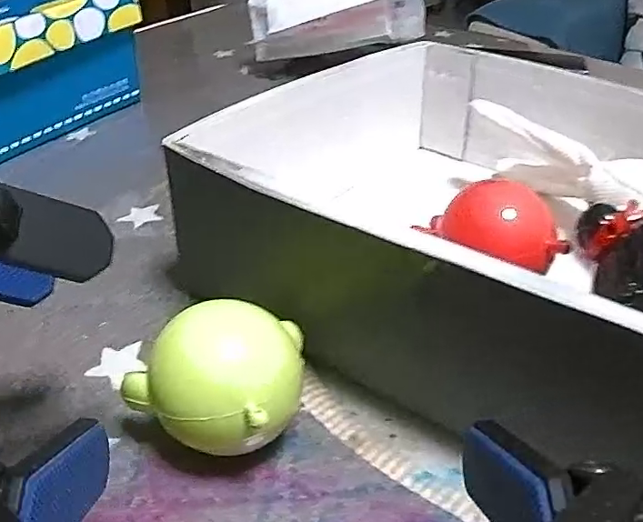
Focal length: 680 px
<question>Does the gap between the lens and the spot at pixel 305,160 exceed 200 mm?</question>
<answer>Yes</answer>
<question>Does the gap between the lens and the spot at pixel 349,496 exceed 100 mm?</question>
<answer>Yes</answer>
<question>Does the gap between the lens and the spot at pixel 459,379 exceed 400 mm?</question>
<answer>No</answer>
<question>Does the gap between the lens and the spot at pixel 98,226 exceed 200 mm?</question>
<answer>No</answer>
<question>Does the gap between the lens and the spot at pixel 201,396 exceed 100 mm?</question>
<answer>Yes</answer>
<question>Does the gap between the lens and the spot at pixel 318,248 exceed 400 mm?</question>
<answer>No</answer>
